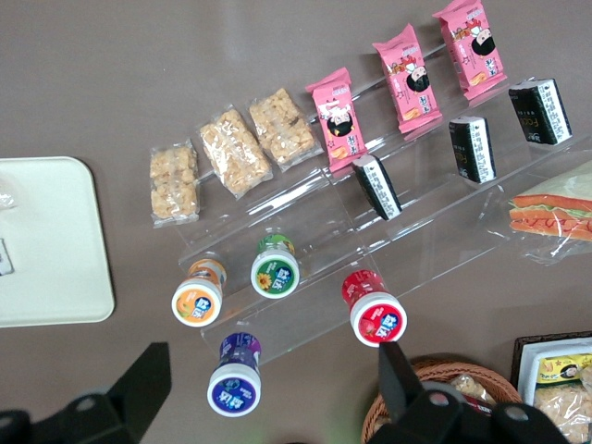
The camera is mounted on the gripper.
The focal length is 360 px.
> Am I, at my fingertips, closer than 10cm to the green-rimmed label? Reply YES or NO.
NO.
